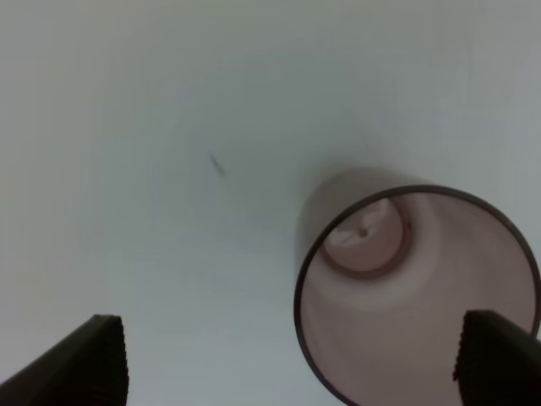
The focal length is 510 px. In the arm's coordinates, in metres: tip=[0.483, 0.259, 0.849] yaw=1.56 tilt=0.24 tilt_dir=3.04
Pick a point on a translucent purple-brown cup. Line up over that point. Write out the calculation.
Translucent purple-brown cup: pixel (395, 268)
Where the gripper would land: (275, 228)
Gap right in the image ≈ 0.056 m
Gap up in the image ≈ -0.019 m
Image right, in the arm's axes = (cos(yaw), sin(yaw)) = (cos(1.56), sin(1.56)) = (0.011, 1.000)
Image up, in the arm's axes = (-sin(yaw), cos(yaw)) = (-1.000, 0.011)
Move = gap right × image right + gap up × image up = 0.056 × (0.011, 1.000) + (-0.019) × (-1.000, 0.011) = (0.020, 0.056) m
Goal = tip + move = (0.483, 0.259) + (0.020, 0.056) = (0.503, 0.315) m
Distance to move = √(0.020² + 0.056²) = 0.059 m
Already lined up (within 0.02 m)? 0.059 ≥ 0.02, so no
